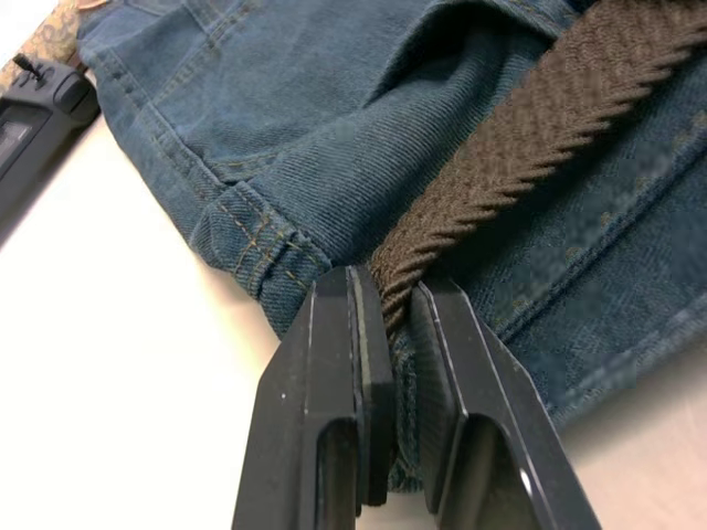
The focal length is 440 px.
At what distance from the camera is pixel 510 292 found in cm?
9.1

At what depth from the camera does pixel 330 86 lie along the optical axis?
17.5cm

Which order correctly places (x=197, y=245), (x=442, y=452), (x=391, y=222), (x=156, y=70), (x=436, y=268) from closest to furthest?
(x=442, y=452)
(x=436, y=268)
(x=391, y=222)
(x=197, y=245)
(x=156, y=70)

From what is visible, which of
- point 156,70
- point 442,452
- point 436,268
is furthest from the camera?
point 156,70

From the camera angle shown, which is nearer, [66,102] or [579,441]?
[579,441]

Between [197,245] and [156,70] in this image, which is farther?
[156,70]

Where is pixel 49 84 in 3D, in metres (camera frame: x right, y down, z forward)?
(-0.215, -0.128, 0.304)

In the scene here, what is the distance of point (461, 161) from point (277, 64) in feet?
0.485

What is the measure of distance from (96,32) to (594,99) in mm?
388

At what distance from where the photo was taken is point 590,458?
0.091m

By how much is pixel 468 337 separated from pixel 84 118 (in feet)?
1.145

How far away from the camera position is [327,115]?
16.9 centimetres

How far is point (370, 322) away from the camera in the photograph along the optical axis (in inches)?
2.76

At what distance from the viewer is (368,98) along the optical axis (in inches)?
5.08

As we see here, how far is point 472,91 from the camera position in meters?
0.110

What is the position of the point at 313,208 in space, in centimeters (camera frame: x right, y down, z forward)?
(-1.0, -1.4, 10.7)

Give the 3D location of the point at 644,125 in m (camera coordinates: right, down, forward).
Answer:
(0.056, -0.027, 0.082)

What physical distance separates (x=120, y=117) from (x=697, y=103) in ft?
0.918

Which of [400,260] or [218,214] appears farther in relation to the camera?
[218,214]

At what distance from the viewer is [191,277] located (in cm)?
20.2

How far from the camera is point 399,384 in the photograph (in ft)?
0.242

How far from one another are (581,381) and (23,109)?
1.258 feet

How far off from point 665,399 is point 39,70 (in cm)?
40.9
